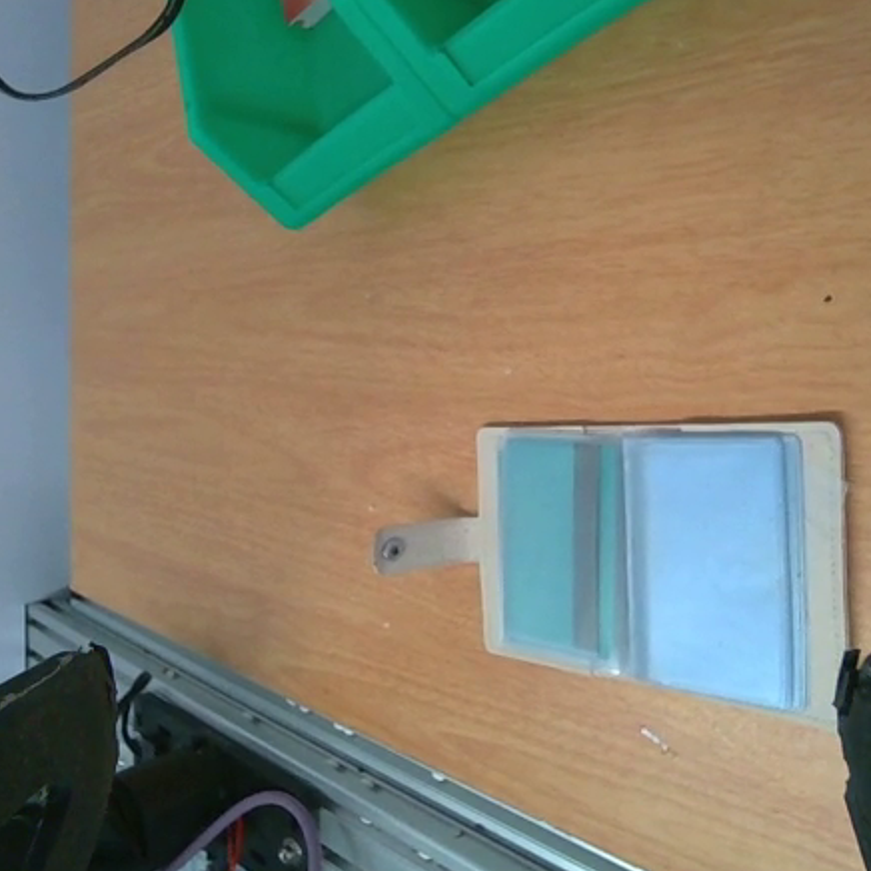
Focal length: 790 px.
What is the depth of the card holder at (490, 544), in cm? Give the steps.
True span ≈ 19.1 cm
Edge pixels: (382, 574), (844, 574)
Span in the image = 844 - 382 = 462 px
Distance from the camera = focal length * true span / span in the image = 790 * 19.1 / 462 = 32.7 cm
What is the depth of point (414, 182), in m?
0.39
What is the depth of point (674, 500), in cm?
29.5
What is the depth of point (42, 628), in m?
0.69
